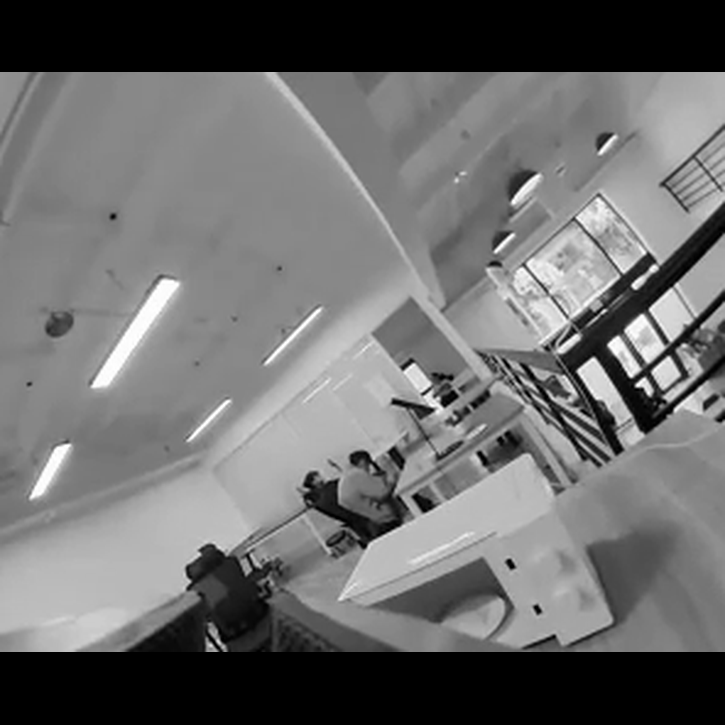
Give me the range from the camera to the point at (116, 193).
2.23 metres

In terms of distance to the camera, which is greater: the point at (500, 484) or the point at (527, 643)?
The point at (500, 484)

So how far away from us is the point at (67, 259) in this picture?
2.25 metres

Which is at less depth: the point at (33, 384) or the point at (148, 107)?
The point at (148, 107)

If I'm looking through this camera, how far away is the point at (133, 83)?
1.74 metres

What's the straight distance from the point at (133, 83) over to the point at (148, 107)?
0.22 metres

